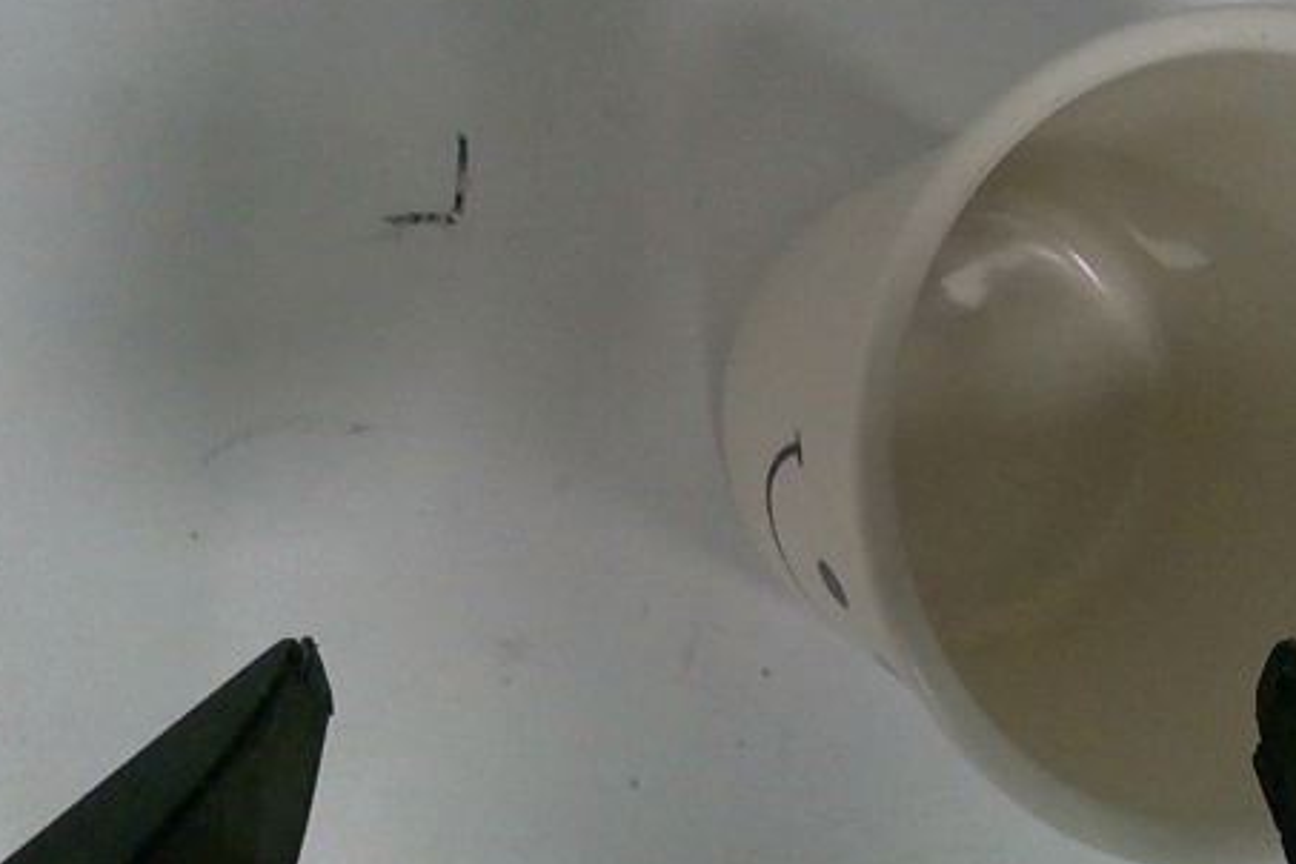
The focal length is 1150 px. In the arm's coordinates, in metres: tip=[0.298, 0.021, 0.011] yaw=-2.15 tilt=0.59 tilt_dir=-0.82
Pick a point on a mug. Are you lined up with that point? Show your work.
Mug: pixel (1182, 424)
Going straight down, the gripper lands at: (620, 555)
Offset right in the image ~ 0.098 m
Offset up in the image ~ 0.024 m
Image right, in the arm's axes = (cos(yaw), sin(yaw)) = (cos(-2.15), sin(-2.15)) = (-0.547, -0.837)
Image up, in the arm's axes = (-sin(yaw), cos(yaw)) = (0.837, -0.547)
Move = offset right * image right + offset up * image up = 0.098 * (-0.547, -0.837) + 0.024 * (0.837, -0.547) = (-0.034, -0.095) m
New position = tip + move = (0.298, 0.021) + (-0.034, -0.095) = (0.264, -0.074) m
Length of the move = sqrt((-0.034)**2 + (-0.095)**2) = 0.101 m
Lined up (within 0.02 m)? 0.101 >= 0.02, so no
